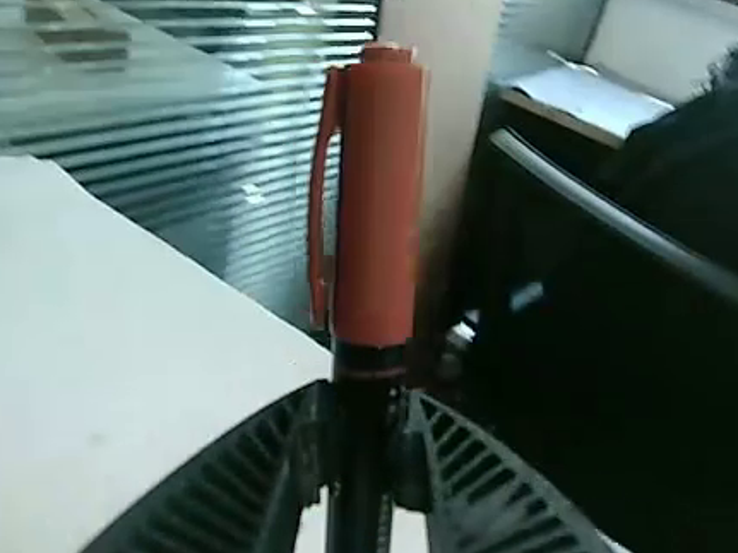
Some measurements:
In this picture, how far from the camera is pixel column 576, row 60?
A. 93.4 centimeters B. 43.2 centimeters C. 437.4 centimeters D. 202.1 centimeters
D. 202.1 centimeters
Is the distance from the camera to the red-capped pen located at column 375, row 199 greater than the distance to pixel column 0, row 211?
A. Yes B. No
B. No
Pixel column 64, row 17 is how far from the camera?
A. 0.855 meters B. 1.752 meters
A. 0.855 meters
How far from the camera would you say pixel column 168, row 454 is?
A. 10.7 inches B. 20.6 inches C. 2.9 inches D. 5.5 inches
B. 20.6 inches
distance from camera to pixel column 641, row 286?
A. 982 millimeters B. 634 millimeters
B. 634 millimeters
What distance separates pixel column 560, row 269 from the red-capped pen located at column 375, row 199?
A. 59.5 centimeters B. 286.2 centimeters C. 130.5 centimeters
A. 59.5 centimeters
